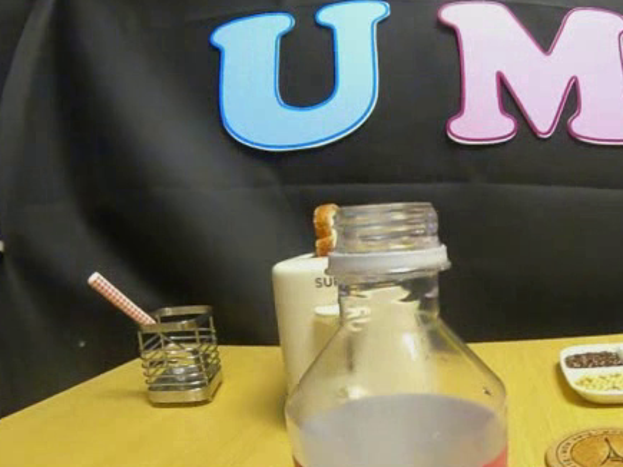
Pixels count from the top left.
- Is pixel (x=605, y=321) nearer than 1.3 m to the camera or not?
- yep
- Please report the distance between the lens and the coaster at (x=610, y=457).
- 0.235 m.
- What's the z-distance of pixel (x=486, y=252) from the camera?
- I'd estimate 0.677 m.
- The coaster at (x=610, y=457) from pixel (x=486, y=252), distance?
- Around 0.469 m.
- If you measured straight from pixel (x=388, y=158) to pixel (x=254, y=400) with a ruler, what would you get?
- 0.451 m
- What's the range from the camera to pixel (x=254, y=400)?
- The depth is 0.460 m.
- Guess how far pixel (x=447, y=355) is from the lens.
- About 0.110 m.
- is pixel (x=388, y=158) behind pixel (x=437, y=437) depth-wise
- yep
